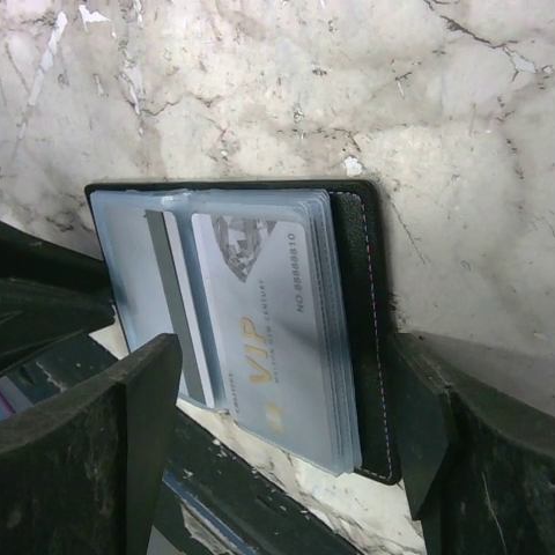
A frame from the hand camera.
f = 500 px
What's the fingertip-to-target distance if the target is the card holder near (355, 202) in centimeters? A rough figure will do. Tell me briefly.
Estimated at 5cm.
